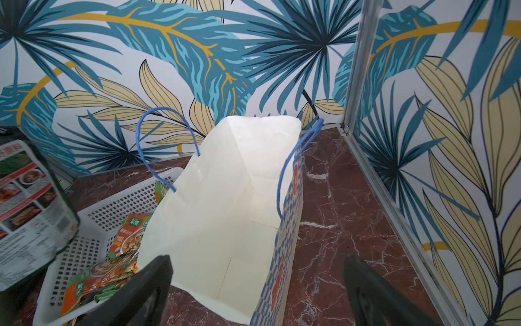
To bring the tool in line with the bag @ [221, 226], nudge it left.
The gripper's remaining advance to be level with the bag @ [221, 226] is 25.0 cm.
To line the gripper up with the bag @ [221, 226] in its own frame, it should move 8.2 cm to the left and 22.8 cm down.
